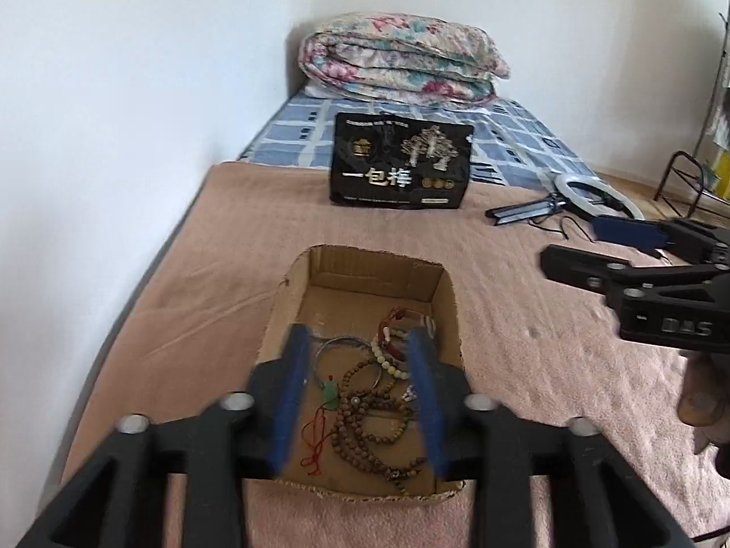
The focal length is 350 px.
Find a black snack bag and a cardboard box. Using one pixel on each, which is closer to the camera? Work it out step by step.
Black snack bag: pixel (388, 160), depth ≈ 55.3 cm
Cardboard box: pixel (337, 291), depth ≈ 42.3 cm
Compare the depths: 42.3 < 55.3
Closer: cardboard box
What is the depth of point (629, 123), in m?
1.531
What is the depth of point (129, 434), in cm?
6.2
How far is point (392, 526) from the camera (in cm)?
22.2
